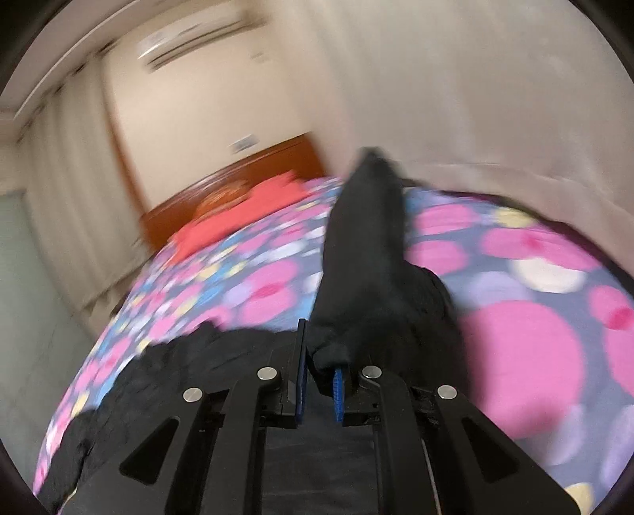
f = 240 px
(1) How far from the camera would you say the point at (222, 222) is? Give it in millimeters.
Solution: 1238 millimeters
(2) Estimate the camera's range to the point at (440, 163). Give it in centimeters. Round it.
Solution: 52 centimeters
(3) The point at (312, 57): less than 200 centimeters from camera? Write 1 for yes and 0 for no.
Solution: 1
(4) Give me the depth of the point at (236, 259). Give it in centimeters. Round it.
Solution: 77 centimeters
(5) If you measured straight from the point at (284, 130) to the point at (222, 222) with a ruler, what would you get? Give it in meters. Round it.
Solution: 0.89 meters
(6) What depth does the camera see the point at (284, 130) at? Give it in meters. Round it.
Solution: 1.59 meters
